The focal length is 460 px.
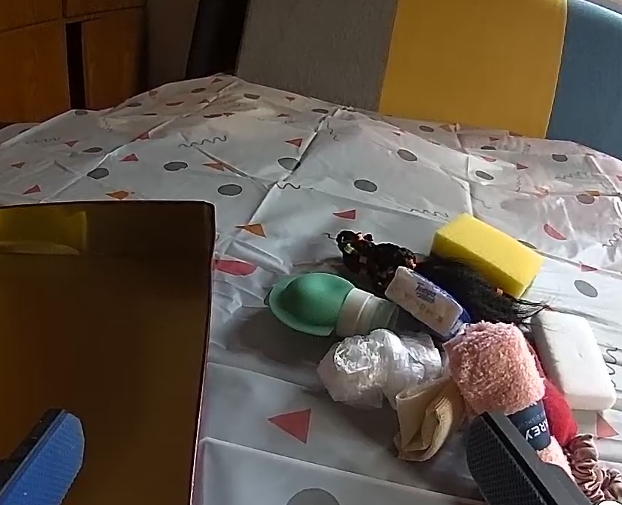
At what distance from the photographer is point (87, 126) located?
69.7cm

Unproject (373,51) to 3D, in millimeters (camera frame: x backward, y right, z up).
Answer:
(-969, 146, 454)

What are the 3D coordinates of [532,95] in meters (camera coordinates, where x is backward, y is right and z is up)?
(-0.875, 0.483, 0.342)

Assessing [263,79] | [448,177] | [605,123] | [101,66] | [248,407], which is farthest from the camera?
[101,66]

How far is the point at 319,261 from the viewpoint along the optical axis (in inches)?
16.32

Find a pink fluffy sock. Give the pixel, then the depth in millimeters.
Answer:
(492, 366), 232 millimeters

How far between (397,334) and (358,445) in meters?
0.079

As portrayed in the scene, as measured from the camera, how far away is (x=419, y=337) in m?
0.297

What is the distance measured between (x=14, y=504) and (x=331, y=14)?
110.2 centimetres

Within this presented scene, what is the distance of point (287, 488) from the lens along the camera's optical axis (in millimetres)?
227

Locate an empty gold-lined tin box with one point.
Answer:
[199, 324]

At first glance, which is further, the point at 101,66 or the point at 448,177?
the point at 101,66

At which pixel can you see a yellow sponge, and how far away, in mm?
[485,253], 413 mm

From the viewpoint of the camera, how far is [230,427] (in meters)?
0.256

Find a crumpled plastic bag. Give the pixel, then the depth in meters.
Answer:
(375, 365), 0.263 meters

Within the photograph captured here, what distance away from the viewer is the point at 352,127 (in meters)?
0.692

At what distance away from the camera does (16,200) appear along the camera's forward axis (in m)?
0.465

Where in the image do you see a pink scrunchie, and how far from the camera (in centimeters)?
[597, 470], 23.1 centimeters

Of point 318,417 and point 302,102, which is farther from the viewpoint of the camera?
point 302,102

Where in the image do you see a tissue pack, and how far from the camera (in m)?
[427, 301], 0.297 m

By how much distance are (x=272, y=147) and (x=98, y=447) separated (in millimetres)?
485

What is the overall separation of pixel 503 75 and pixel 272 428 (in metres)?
0.908

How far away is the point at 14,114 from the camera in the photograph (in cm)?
99.9
